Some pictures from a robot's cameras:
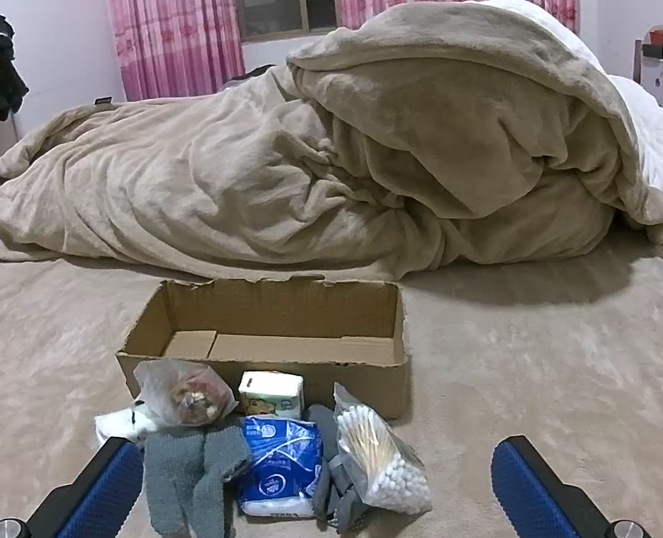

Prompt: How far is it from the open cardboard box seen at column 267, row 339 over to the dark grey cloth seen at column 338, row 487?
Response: Roughly 0.210 m.

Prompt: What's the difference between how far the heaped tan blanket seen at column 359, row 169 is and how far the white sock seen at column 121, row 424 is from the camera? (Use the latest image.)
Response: 0.242 m.

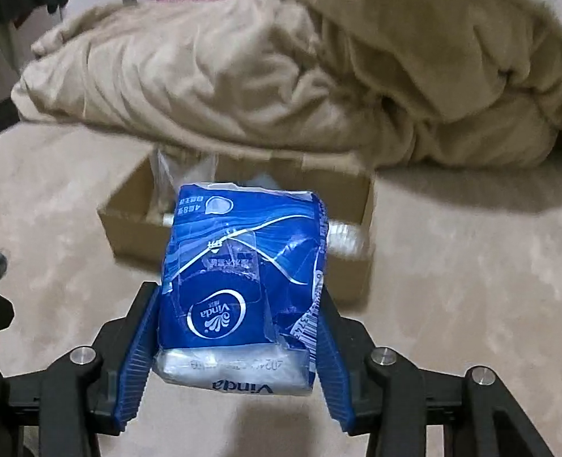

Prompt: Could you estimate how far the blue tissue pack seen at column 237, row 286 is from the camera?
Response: That's 0.108 m.

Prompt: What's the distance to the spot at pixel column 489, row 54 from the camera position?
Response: 0.313 m from the camera.

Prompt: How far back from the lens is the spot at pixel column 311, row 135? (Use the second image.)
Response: About 0.477 m from the camera.

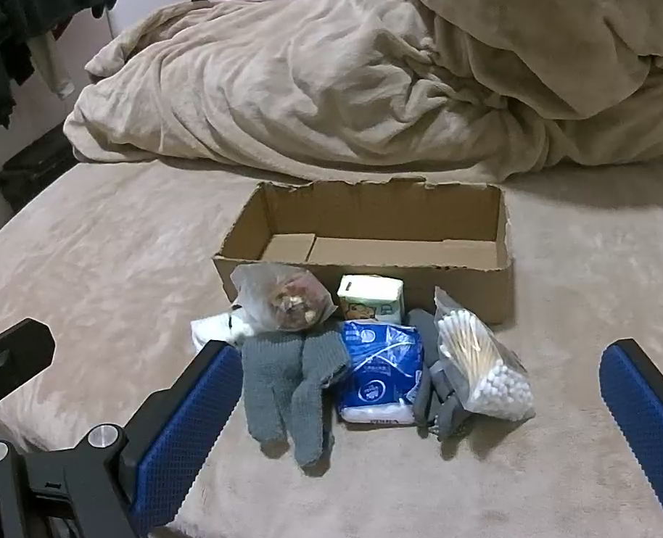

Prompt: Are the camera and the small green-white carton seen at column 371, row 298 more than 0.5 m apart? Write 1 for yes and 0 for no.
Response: 0

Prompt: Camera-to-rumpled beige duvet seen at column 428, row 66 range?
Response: 0.518 m, roughly.

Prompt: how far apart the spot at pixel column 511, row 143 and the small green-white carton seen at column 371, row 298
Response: The distance is about 0.314 m.

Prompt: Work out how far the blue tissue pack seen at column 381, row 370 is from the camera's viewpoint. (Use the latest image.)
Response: I'd estimate 0.317 m.

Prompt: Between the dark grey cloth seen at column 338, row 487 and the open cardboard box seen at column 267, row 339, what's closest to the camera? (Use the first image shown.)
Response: The dark grey cloth is nearer the lens.

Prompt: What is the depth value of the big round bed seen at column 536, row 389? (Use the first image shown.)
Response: The depth is 0.377 m.

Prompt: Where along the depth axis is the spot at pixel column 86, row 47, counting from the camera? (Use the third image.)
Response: That's 1.670 m.

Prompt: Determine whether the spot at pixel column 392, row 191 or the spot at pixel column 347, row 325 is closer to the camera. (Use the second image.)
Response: The nearer one is the spot at pixel column 347, row 325.

